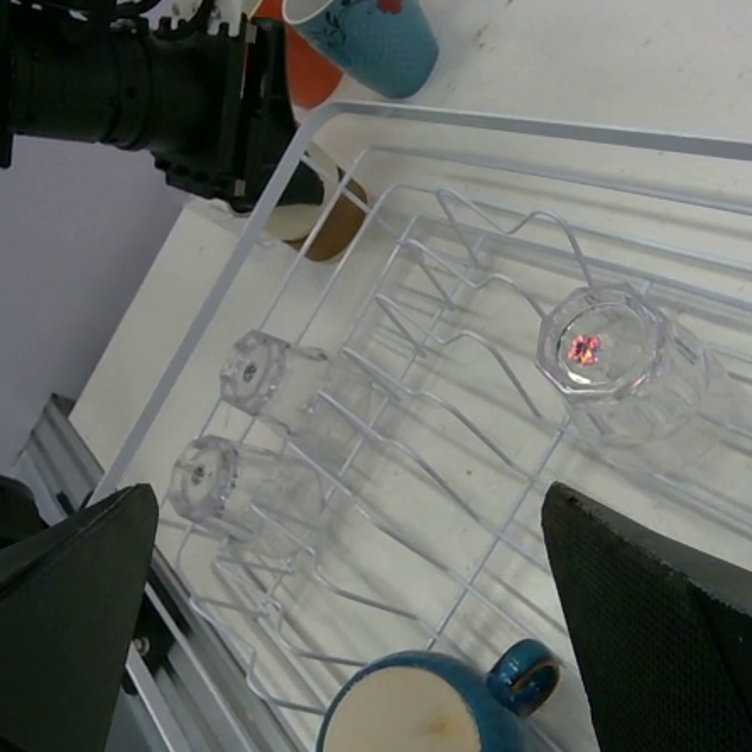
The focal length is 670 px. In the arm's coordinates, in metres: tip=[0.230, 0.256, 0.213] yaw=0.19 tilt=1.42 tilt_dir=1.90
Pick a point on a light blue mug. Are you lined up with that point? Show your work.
Light blue mug: at (372, 31)
Spot straight below the gripper: (649, 613)
Offset right in the picture ≈ -0.080 m
Offset up in the picture ≈ 0.388 m
Picture right, in the arm's axes = (cos(yaw), sin(yaw)) = (cos(0.19), sin(0.19)) = (0.982, 0.189)
Picture up, in the arm's axes = (-sin(yaw), cos(yaw)) = (-0.189, 0.982)
Move = offset right × picture right + offset up × picture up = -0.080 × (0.982, 0.189) + 0.388 × (-0.189, 0.982) = (-0.152, 0.366) m
Target = tip + move = (0.230, 0.256) + (-0.152, 0.366) = (0.078, 0.622) m
Length of the move = √((-0.152)² + 0.366²) = 0.396 m
Lined up (within 0.02 m)? 0.396 ≥ 0.02, so no
